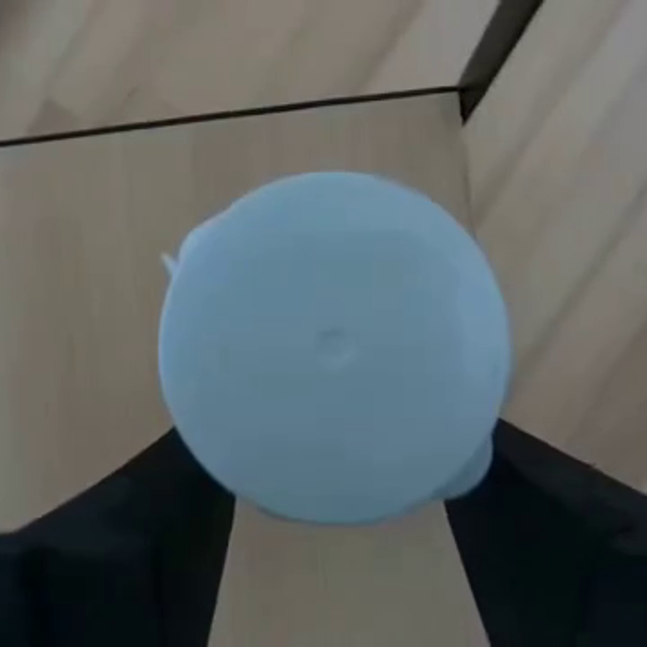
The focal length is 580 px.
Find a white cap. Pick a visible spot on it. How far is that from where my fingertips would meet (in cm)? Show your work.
Where the fingertips would meet: at (345, 430), depth ~ 11.0 cm
White cap: at (336, 344), depth ~ 6.6 cm
Ahead = object depth - fingertip depth = 6.6 - 11.0 = -4.4 cm
Right of the fingertips ~ -0.5 cm
Down from the fingertips ~ -1.7 cm
Total distance = sqrt(ahead**2 + right**2 + down**2) = sqrt((-4.4)**2 + (-0.5)**2 + (-1.7)**2) = 4.7 cm
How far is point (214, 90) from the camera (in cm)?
19.4
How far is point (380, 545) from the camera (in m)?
0.143
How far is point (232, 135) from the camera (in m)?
0.149
